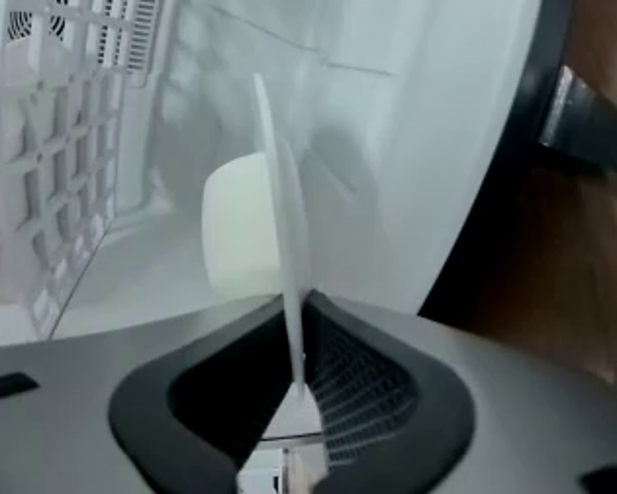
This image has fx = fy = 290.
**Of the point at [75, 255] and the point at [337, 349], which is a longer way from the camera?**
It's the point at [75, 255].

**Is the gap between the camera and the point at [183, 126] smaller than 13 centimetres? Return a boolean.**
False

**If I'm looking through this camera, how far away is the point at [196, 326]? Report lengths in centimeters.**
Roughly 8.7 centimetres from the viewpoint.

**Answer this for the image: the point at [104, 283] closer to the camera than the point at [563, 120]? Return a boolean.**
False

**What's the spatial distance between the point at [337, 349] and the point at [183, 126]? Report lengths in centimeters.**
24.0 centimetres or so.

